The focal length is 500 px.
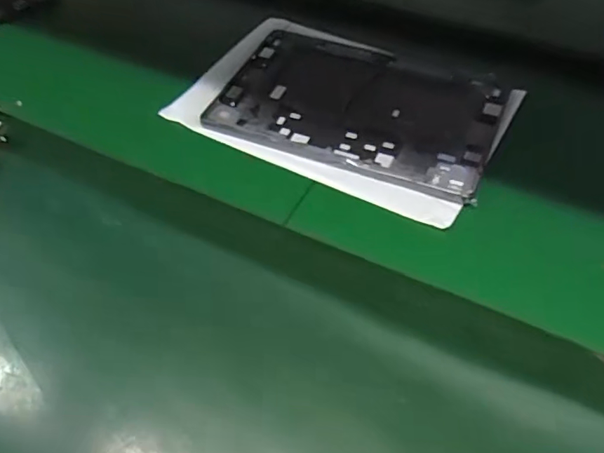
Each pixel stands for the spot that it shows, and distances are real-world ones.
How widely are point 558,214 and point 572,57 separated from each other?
0.21 m

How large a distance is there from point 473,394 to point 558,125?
0.29 meters

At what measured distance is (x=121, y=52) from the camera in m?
0.60

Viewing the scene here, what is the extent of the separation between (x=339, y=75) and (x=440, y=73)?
0.319 ft

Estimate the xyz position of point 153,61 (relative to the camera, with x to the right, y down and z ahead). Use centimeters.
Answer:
(-18.2, -19.7, 61.5)

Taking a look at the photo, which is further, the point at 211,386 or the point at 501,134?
the point at 501,134

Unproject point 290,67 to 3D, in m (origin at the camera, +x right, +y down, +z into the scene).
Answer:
(-0.014, -0.161, 0.533)

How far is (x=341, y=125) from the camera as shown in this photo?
47.6 centimetres

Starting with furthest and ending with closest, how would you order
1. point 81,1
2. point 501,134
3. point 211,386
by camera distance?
point 81,1
point 501,134
point 211,386

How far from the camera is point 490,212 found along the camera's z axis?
16.01 inches

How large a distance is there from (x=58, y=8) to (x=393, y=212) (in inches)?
19.91

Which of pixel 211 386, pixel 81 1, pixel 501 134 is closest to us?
pixel 211 386

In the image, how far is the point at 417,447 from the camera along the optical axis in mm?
287

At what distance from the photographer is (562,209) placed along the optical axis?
41.6 centimetres

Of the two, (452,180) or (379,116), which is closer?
(452,180)

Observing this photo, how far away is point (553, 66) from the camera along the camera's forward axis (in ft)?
1.71

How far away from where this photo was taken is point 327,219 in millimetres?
407

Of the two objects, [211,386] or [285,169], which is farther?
[285,169]

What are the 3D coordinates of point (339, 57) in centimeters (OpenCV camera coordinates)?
(3.6, -17.3, 54.1)

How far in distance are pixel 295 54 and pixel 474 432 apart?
411 millimetres

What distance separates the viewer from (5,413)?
1.023 feet

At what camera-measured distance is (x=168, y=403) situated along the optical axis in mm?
315

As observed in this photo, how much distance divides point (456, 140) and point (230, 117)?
0.21 meters
